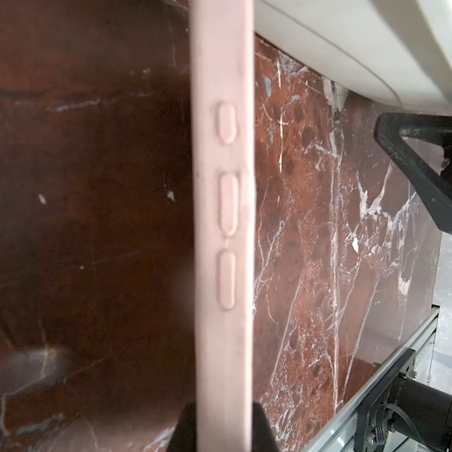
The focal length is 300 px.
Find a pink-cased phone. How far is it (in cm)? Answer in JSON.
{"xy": [220, 7], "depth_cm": 5.4}
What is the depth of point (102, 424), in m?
0.11
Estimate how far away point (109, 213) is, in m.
0.10
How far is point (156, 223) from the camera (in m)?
0.11
